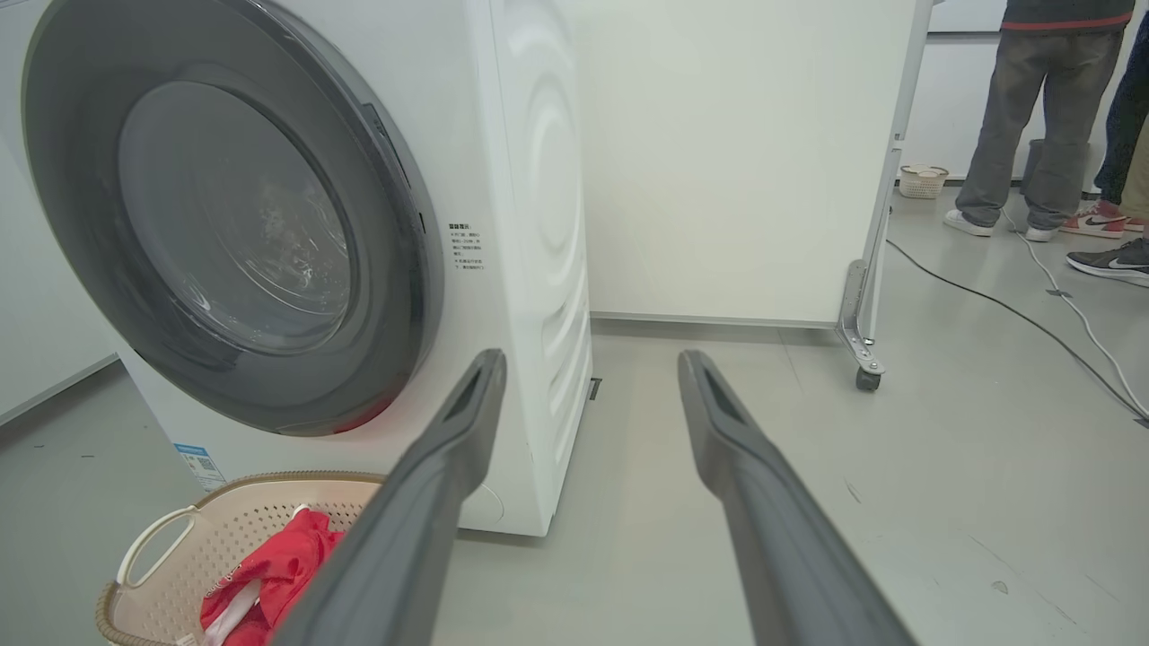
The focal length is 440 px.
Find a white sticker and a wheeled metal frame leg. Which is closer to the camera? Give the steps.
White sticker: pixel (469, 254), depth ≈ 40.5 cm
Wheeled metal frame leg: pixel (872, 369), depth ≈ 82.5 cm
Depths: 40.5 < 82.5
Closer to the camera: white sticker
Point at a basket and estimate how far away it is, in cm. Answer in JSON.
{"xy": [149, 606], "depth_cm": 44.4}
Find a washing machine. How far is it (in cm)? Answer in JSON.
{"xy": [305, 171], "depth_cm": 38.9}
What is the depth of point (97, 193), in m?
0.423
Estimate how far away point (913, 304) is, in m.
1.156
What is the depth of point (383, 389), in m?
0.439
